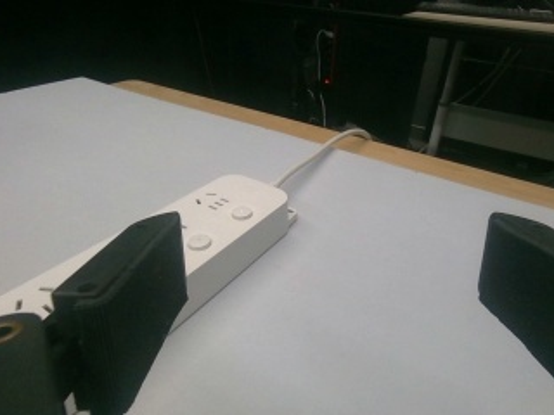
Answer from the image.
Q1. What depth does the camera see the strip at (x=210, y=225) at?
A1. ~25.9 cm.

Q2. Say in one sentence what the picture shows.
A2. The picture shows a white power strip on a white-covered table between two dark gripper fingers.

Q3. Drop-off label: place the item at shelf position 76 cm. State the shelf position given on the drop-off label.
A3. The shelf position is 76 cm.

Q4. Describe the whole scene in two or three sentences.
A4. A white power strip with sockets and round buttons lies on a white surface with a wooden edge, and its cord runs off toward the far side. Two dark gripper fingers reach in from the left and right. The background is dark, with some cables and a small red light visible.

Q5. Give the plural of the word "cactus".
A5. Cacti (or cactuses)

